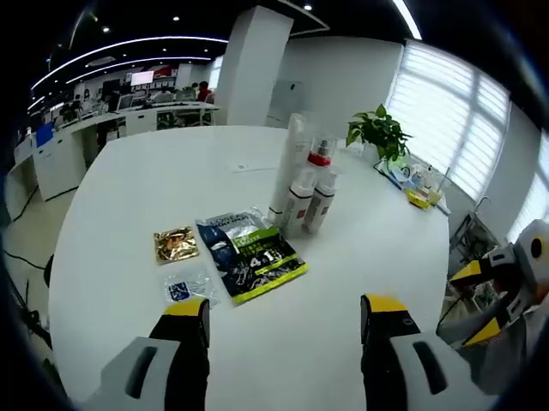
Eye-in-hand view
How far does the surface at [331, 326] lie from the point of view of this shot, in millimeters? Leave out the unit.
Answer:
188
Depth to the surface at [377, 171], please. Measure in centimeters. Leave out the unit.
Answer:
87.6
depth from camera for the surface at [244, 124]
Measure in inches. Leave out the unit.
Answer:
98.6
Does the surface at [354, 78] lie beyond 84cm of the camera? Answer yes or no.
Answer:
yes
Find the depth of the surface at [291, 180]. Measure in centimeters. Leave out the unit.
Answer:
25.7
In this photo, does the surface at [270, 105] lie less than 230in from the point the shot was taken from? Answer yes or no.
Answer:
yes
